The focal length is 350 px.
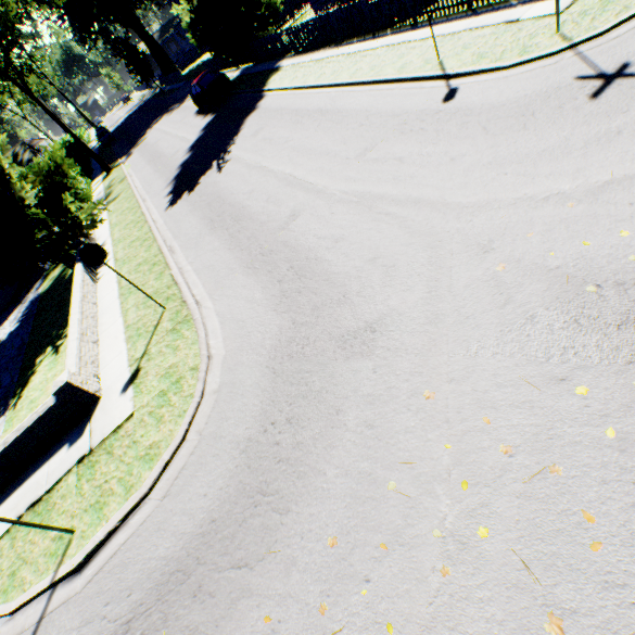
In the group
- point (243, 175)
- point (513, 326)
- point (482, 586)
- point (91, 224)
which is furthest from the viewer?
point (91, 224)

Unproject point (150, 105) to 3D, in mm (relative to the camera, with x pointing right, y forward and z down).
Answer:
(-23832, 48499, -30208)

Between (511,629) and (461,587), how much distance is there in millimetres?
419

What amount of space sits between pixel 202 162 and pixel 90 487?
47.4ft

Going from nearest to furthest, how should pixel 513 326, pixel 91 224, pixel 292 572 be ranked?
pixel 292 572
pixel 513 326
pixel 91 224

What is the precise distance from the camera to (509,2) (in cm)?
952

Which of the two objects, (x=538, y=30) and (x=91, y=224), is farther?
(x=91, y=224)

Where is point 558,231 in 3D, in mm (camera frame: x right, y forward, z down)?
(3306, 4742, -1185)

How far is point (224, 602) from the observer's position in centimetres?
415

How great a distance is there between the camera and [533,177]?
5.51m

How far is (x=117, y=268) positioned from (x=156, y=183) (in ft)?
25.1

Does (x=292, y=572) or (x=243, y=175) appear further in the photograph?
(x=243, y=175)

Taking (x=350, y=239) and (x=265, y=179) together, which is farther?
(x=265, y=179)

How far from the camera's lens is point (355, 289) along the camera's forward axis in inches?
239

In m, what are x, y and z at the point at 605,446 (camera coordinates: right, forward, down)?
(2.65, 3.25, 1.18)

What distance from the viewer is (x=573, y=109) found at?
19.5 ft

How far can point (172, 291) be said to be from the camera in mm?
9489

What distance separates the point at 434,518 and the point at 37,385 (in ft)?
39.1

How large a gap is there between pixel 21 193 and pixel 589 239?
16.7m

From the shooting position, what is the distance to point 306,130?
1183 cm

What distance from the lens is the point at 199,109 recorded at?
25.6 metres

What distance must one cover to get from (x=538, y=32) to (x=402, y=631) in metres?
11.3

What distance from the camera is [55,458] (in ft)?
24.8
